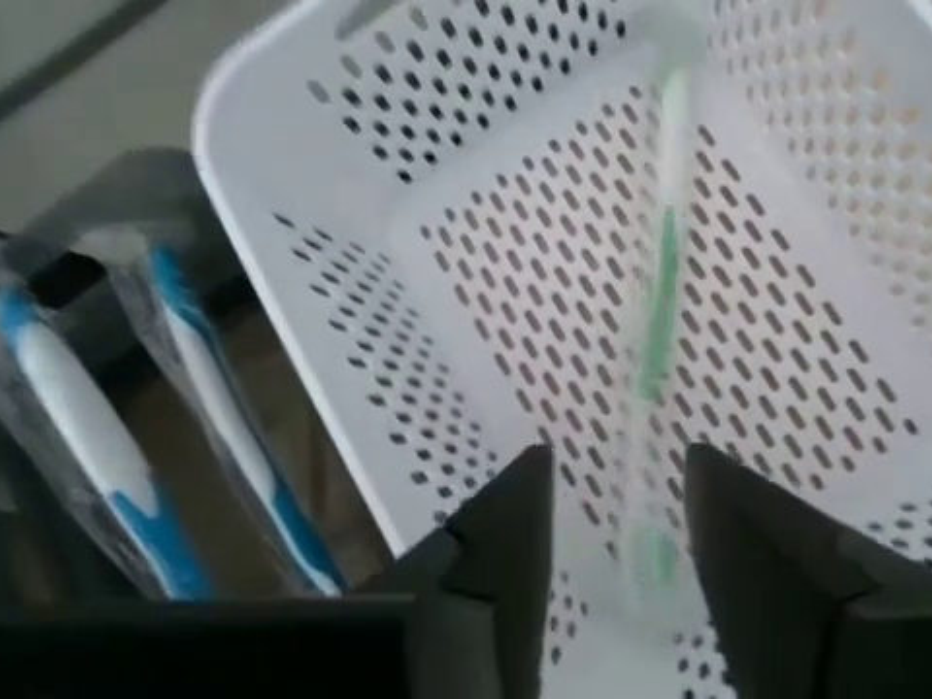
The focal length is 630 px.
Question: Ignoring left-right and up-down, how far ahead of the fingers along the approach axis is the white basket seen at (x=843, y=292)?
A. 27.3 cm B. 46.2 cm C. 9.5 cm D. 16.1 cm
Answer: C

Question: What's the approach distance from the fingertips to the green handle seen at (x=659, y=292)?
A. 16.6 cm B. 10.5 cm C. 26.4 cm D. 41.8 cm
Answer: B

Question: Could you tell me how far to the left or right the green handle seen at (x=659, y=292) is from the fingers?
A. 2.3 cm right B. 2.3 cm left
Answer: A

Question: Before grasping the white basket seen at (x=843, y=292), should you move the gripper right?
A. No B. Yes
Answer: B

